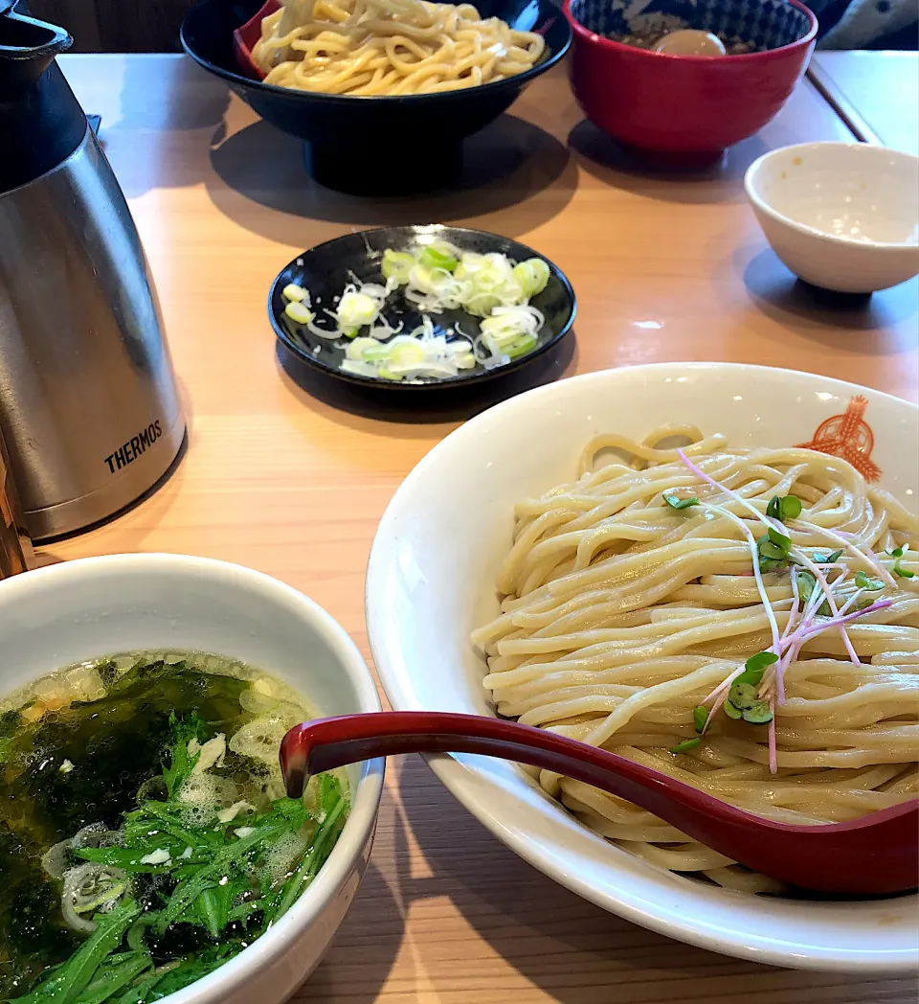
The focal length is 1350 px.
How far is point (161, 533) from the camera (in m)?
0.53
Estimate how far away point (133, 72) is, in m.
0.82
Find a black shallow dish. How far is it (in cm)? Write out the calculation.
Location: (368, 267)
Edges: (268, 294), (575, 304)
Apparent size = √((575 - 268)² + (304 - 294)²) = 307 px
Actual size ≈ 14.0 cm
Depth = focal length × actual size / apparent size = 1350 × 14.0 / 307 = 61.6 cm
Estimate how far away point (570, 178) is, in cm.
74.2
